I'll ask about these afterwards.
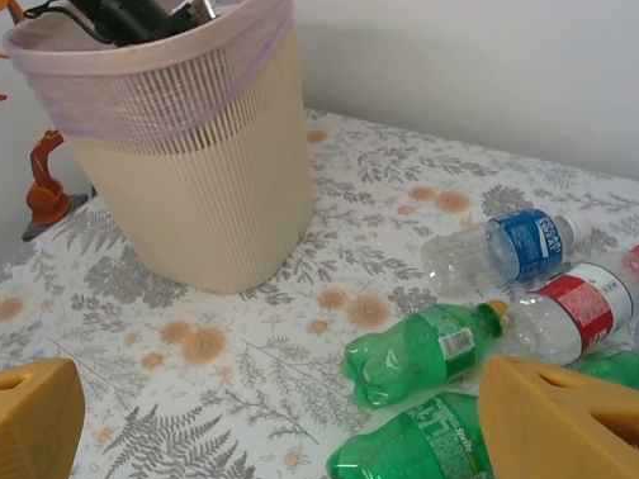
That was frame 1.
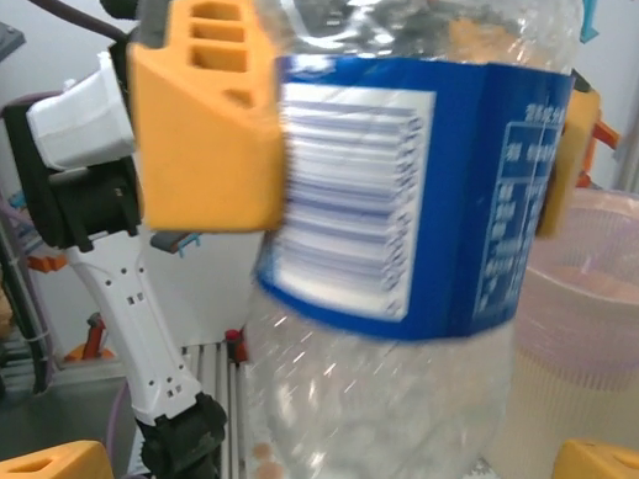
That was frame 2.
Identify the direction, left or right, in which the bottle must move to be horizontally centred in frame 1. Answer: left
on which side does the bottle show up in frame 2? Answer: right
